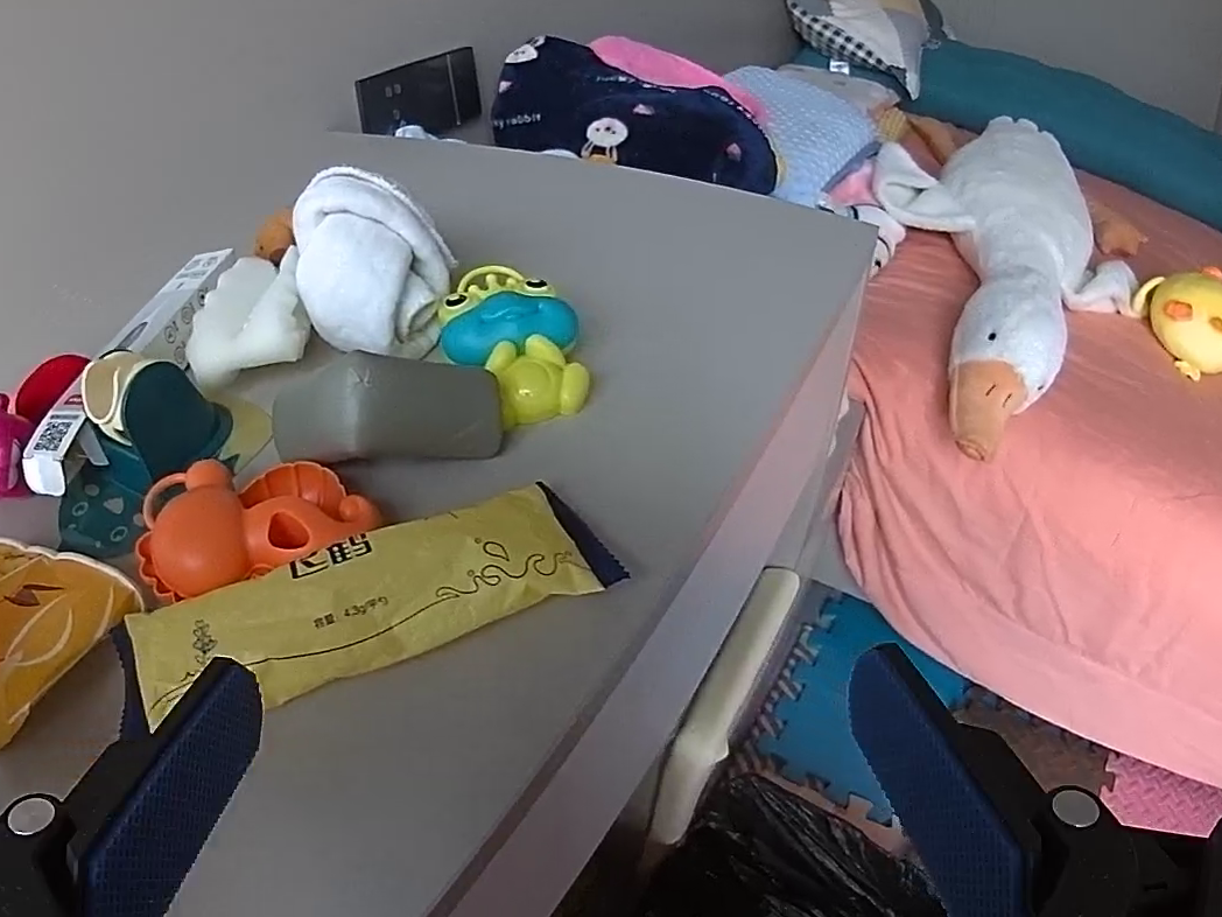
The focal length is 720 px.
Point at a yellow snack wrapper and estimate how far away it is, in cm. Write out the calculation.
Pixel: (366, 607)
Opposite edges: (336, 544), (381, 669)
Size in the image = sqrt((381 - 336)**2 + (669 - 544)**2) = 133 px
Real size ~ 3.6 cm
Depth = focal length * real size / size in the image = 720 * 3.6 / 133 = 19.5 cm
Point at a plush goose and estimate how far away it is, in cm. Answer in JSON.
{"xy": [1016, 267], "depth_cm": 73.9}
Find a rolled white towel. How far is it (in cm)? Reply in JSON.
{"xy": [366, 256], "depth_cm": 26.3}
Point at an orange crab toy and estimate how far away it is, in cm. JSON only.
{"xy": [238, 531], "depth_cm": 19.7}
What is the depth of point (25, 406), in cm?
26.4
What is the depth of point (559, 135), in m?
0.652
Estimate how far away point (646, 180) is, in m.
0.438
